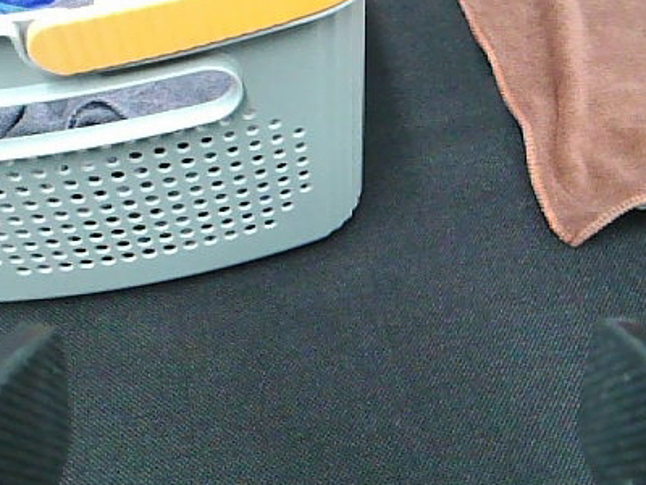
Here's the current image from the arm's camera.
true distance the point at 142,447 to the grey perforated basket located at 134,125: 0.15 m
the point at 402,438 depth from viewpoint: 0.38 m
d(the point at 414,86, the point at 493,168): 0.08 m
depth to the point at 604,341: 0.11 m
